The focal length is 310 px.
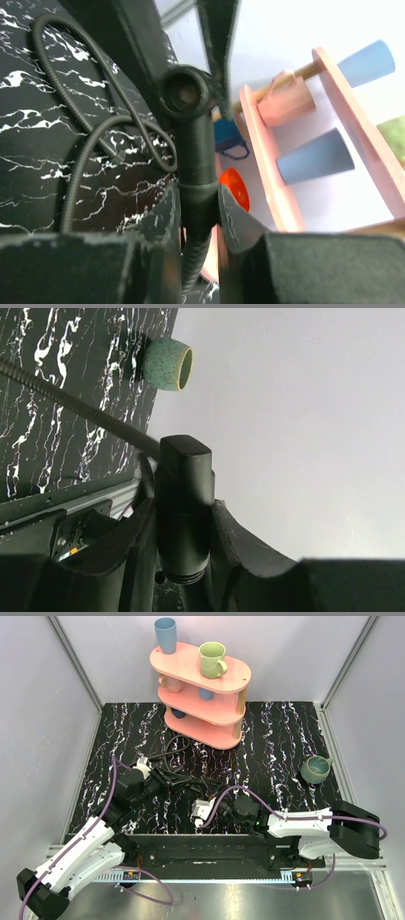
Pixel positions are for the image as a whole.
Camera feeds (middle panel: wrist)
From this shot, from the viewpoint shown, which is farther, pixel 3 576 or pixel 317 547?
pixel 317 547

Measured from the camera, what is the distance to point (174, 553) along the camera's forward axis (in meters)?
0.13

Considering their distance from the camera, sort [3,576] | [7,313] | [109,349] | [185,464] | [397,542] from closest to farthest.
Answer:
1. [3,576]
2. [185,464]
3. [7,313]
4. [109,349]
5. [397,542]

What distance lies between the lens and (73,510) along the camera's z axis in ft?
1.68

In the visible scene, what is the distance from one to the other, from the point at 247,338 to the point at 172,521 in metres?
0.75

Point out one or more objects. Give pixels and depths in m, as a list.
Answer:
- smooth black cylindrical hose fitting [183,482]: 0.118 m

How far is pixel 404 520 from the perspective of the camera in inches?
29.85

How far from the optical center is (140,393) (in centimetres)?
66.8

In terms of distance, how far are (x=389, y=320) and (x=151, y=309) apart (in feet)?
1.82

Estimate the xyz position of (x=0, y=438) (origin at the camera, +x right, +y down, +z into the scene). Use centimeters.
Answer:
(-21.7, -2.3, 31.5)

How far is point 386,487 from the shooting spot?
759mm

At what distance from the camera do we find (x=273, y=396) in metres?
0.78

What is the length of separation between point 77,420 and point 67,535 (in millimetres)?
200

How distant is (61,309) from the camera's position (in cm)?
35.2

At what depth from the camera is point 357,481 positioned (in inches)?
30.23

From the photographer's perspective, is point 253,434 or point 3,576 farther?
point 253,434

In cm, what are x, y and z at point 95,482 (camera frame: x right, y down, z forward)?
(-20.6, 4.3, 57.8)

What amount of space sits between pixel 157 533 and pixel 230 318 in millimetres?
771
